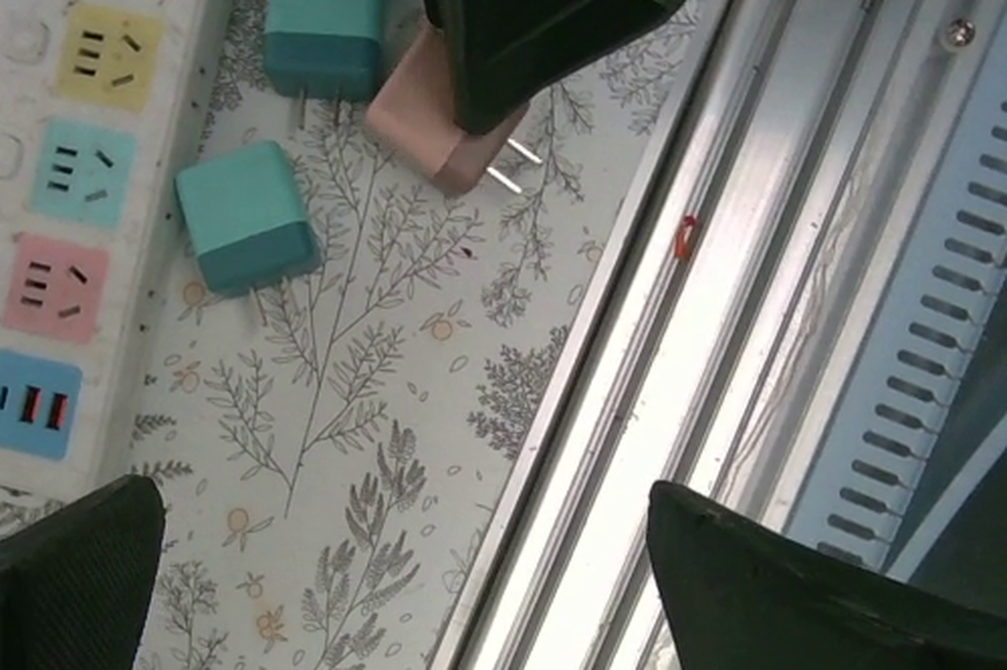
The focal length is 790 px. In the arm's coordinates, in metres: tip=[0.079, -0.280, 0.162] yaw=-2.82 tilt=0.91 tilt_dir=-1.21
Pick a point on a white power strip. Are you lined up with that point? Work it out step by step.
White power strip: at (63, 233)
Going straight down, the gripper lands at: (423, 460)
Offset right in the image ≈ -0.126 m
Offset up in the image ≈ 0.080 m
Image right, in the arm's axes = (cos(yaw), sin(yaw)) = (cos(-2.82), sin(-2.82)) = (-0.949, -0.316)
Image up, in the arm's axes = (-sin(yaw), cos(yaw)) = (0.316, -0.949)
Move = offset right · image right + offset up · image up = -0.126 · (-0.949, -0.316) + 0.080 · (0.316, -0.949) = (0.145, -0.036) m
Target = tip + move = (0.079, -0.280) + (0.145, -0.036) = (0.224, -0.316) m
Distance to move = √(0.145² + (-0.036)²) = 0.149 m
Lined up (within 0.02 m)? 0.149 ≥ 0.02, so no
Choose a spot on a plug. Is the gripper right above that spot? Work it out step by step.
Plug: at (251, 233)
Going straight down, the gripper lands at: (423, 460)
Offset right in the image ≈ -0.060 m
Offset up in the image ≈ 0.080 m
Image right, in the arm's axes = (cos(yaw), sin(yaw)) = (cos(-2.82), sin(-2.82)) = (-0.949, -0.316)
Image up, in the arm's axes = (-sin(yaw), cos(yaw)) = (0.316, -0.949)
Move = offset right · image right + offset up · image up = -0.060 · (-0.949, -0.316) + 0.080 · (0.316, -0.949) = (0.082, -0.057) m
Target = tip + move = (0.079, -0.280) + (0.082, -0.057) = (0.161, -0.337) m
Distance to move = √(0.082² + (-0.057)²) = 0.100 m
Lined up (within 0.02 m)? 0.100 ≥ 0.02, so no
